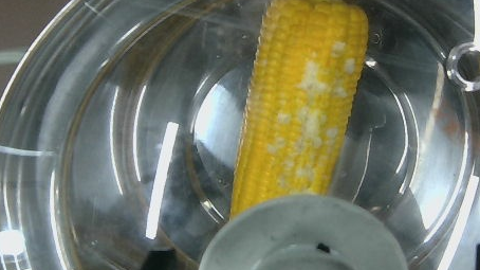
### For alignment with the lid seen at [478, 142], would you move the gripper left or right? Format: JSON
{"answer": "right"}

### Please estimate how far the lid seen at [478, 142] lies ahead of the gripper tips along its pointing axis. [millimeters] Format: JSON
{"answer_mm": 94}

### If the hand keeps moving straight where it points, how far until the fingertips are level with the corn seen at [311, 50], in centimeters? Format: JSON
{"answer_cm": 6.4}

